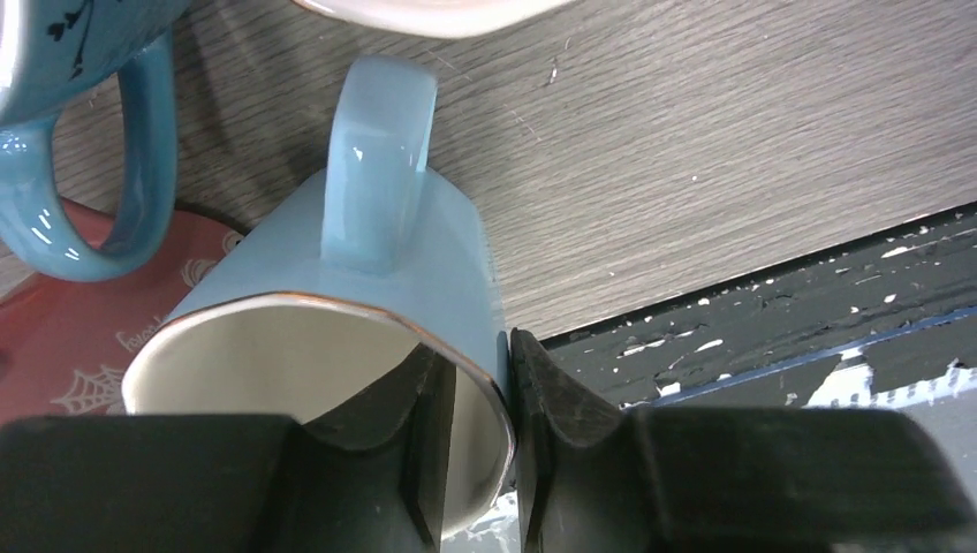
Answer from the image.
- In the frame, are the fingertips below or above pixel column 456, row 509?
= above
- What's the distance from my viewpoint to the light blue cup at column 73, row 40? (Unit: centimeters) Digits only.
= 7.9
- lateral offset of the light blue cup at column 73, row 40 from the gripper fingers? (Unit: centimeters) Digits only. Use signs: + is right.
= -6.4
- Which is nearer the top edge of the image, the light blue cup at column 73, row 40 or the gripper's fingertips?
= the light blue cup at column 73, row 40
